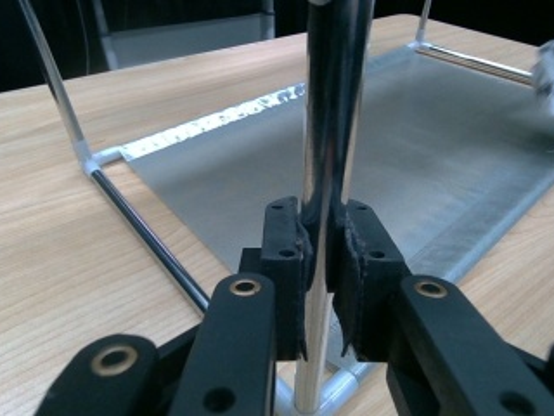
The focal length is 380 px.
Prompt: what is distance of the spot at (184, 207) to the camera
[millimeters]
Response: 276 millimeters

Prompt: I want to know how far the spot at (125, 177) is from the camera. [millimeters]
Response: 305 millimeters

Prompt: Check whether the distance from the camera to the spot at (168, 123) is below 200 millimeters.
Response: No

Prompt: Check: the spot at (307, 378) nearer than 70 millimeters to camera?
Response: No

